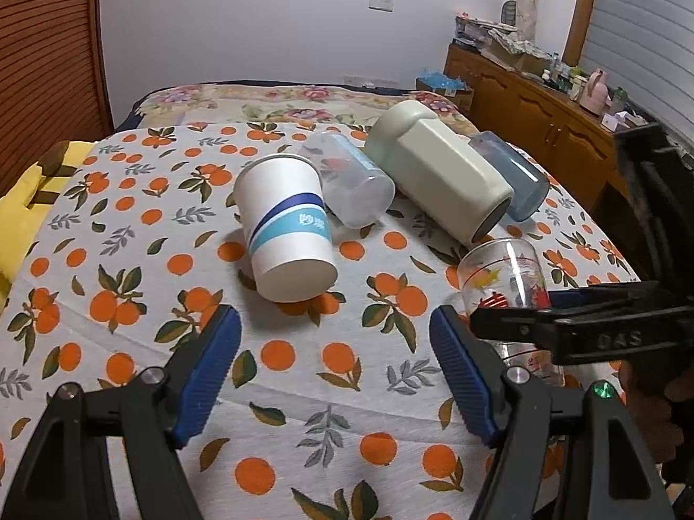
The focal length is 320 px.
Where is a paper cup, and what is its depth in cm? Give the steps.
Pixel: (277, 191)
Opposite edges: (270, 155), (299, 300)
Span in pixels = √((299 - 270)² + (300 - 155)²) = 148 px
Actual span ≈ 10.1 cm
Depth = focal length × actual span / span in pixels = 320 × 10.1 / 148 = 21.8 cm
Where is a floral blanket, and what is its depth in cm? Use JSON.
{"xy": [213, 103], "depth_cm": 107.8}
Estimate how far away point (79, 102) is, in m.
0.741
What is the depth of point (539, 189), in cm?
29.4
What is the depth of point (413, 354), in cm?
19.4
